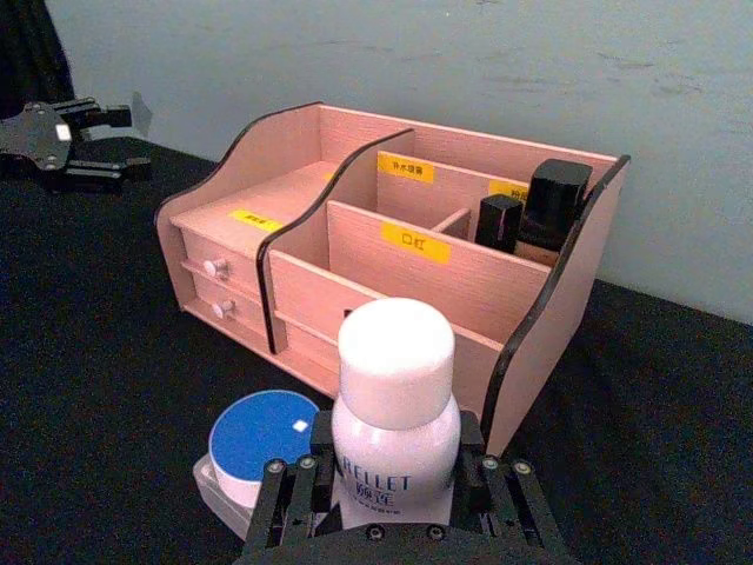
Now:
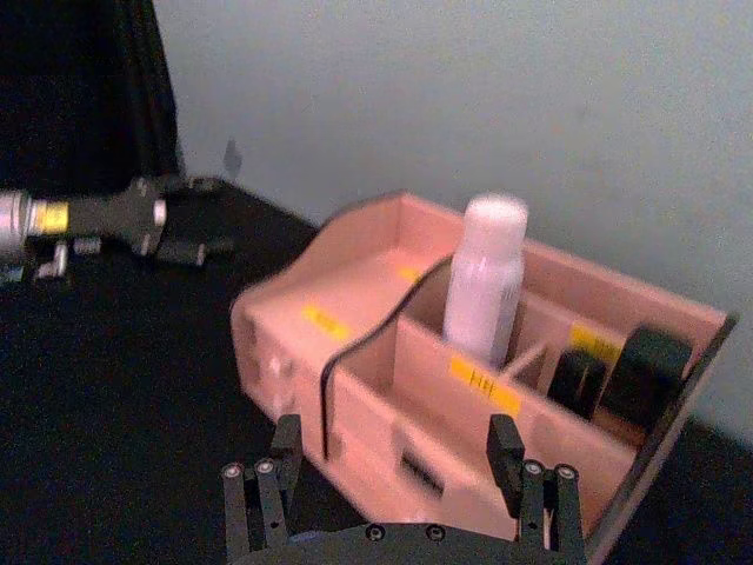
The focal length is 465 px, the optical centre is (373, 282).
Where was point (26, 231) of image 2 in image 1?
out of view
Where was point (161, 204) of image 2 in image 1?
[64, 127]
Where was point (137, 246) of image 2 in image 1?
[41, 163]
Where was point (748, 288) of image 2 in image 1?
[636, 149]
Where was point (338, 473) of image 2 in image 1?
[287, 362]
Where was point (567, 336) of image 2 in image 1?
[486, 194]
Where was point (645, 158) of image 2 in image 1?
[539, 39]
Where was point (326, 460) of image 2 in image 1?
[275, 355]
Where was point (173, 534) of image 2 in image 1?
[126, 435]
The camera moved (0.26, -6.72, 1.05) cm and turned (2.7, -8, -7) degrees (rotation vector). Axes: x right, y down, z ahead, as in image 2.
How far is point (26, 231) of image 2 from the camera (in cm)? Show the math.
In image 1: out of view, so can't triangulate
Depth: about 34.5 cm
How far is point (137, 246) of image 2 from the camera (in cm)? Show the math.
In image 1: (41, 163)
Lens distortion: small
Corrected for the turn = (41, 163) rotated by (-2.7, 8, 7) degrees = (147, 162)
Shift in y = 162 - 246 = -84 px
Pixels from centre = 162 - 282 = -120 px
Depth = (focal length * move down - pixels from centre * move ahead) / shift = (465 * (-6.72) - (-120) * 1.05) / (-84) = (-3124.8 - (-126)) / (-84) = -2998.8 / (-84) = 35.7 cm
